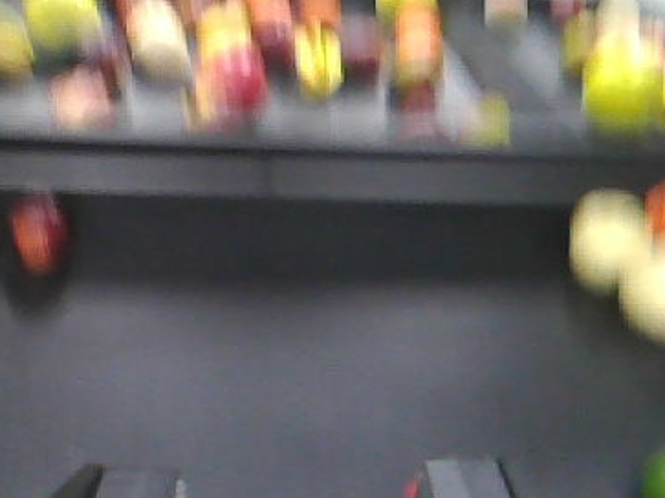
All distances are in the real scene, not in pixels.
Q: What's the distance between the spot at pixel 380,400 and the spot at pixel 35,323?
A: Approx. 306 mm.
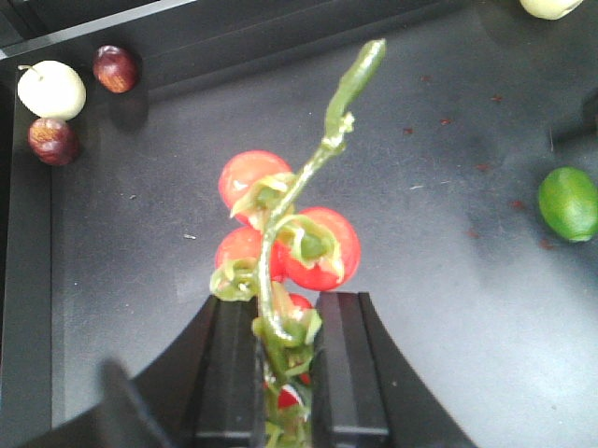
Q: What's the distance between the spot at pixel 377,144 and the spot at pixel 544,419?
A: Approx. 335 mm.
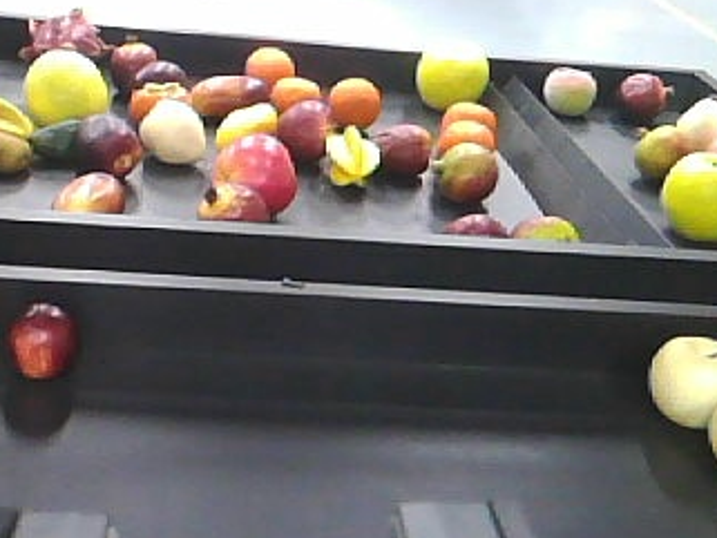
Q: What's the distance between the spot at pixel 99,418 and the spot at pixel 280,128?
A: Approx. 614 mm.
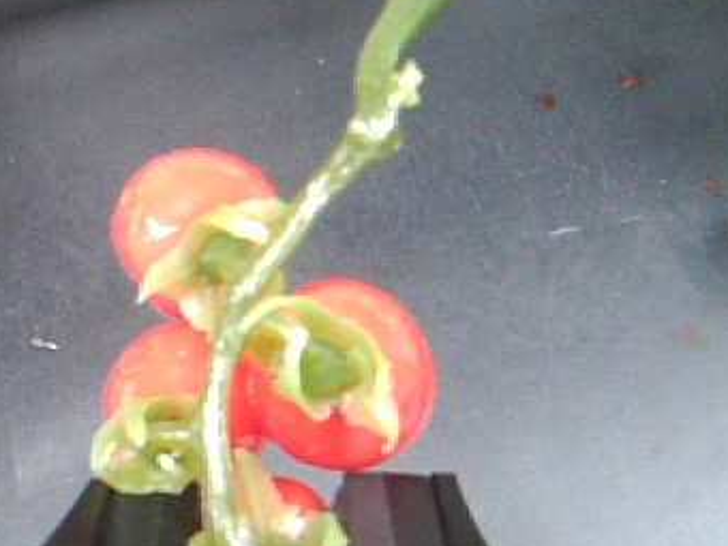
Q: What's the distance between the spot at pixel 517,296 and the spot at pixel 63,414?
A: Approx. 235 mm.
